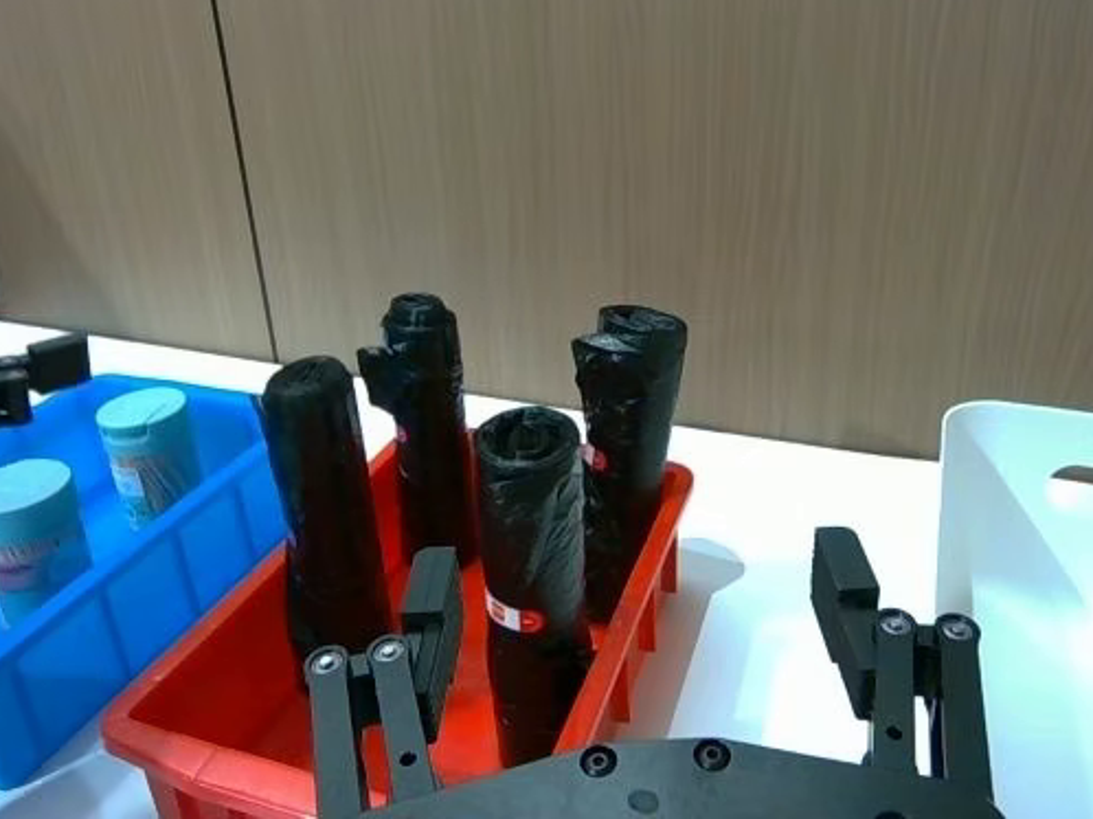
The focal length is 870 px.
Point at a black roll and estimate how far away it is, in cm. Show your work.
Position in the image: (525, 446)
Opposite edges: (487, 587), (581, 583)
Span in pixels = √((581 − 487)² + (587 − 583)²) = 94 px
Actual span ≈ 3.7 cm
Depth = focal length × actual span ÷ span in pixels = 870 × 3.7 ÷ 94 = 34.2 cm
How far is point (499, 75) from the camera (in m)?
0.61
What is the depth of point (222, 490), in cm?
46.7
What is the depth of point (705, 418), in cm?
66.3
